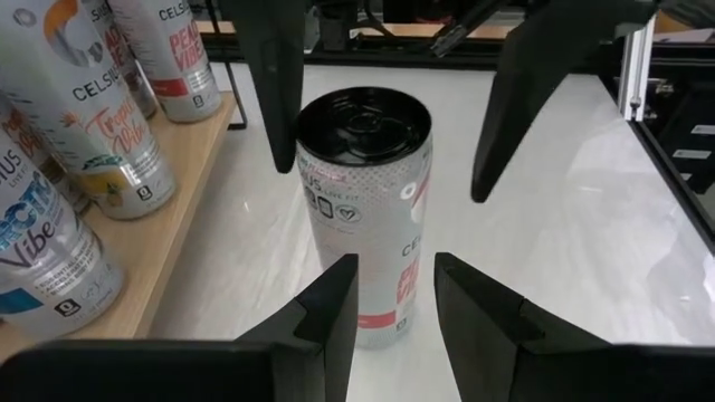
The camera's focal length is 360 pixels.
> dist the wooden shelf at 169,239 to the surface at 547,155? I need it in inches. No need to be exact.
14 inches
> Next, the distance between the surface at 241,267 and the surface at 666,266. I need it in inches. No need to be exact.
13 inches
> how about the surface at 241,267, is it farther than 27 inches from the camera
No
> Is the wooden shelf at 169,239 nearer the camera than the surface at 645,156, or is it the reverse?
The wooden shelf at 169,239
